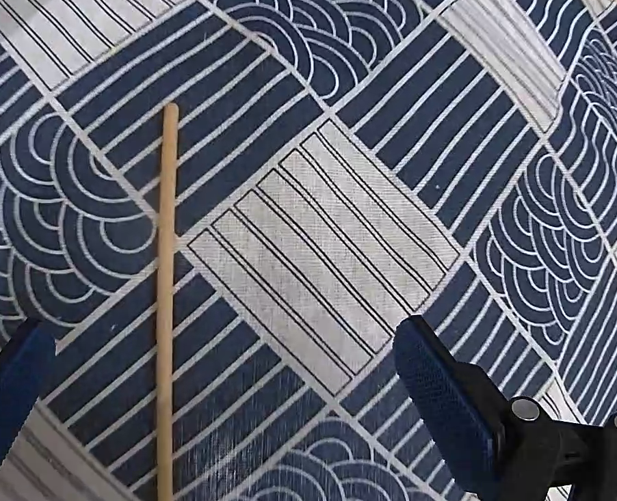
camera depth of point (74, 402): 115 millimeters
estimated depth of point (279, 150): 143 millimeters
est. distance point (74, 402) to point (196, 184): 84 millimeters
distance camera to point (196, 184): 134 millimeters
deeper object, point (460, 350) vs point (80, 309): point (460, 350)
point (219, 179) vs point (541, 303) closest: point (219, 179)
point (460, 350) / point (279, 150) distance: 100 millimeters
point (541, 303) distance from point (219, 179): 143 millimeters
